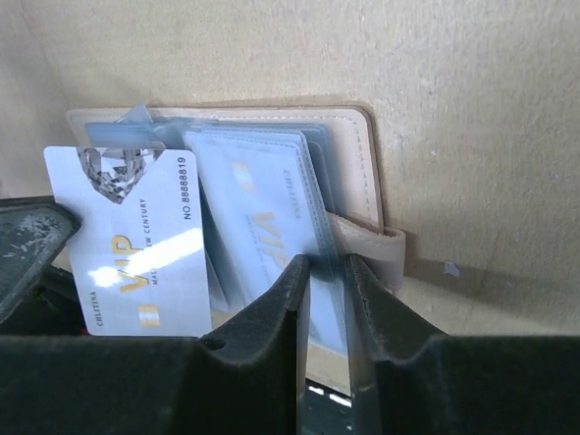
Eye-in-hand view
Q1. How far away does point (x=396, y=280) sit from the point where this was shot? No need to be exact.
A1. Its depth is about 14 centimeters.

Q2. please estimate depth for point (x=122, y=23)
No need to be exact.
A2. Point (x=122, y=23) sits about 16 centimeters away.

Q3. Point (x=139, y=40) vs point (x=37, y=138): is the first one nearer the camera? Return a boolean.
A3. True

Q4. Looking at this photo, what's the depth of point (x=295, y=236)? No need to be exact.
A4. I'd estimate 15 centimeters.

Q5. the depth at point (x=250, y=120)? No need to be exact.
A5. 15 centimeters, roughly.

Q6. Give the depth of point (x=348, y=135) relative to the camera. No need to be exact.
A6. The camera is 13 centimeters from point (x=348, y=135).

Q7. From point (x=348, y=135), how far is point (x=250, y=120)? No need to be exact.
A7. My estimate is 4 centimeters.

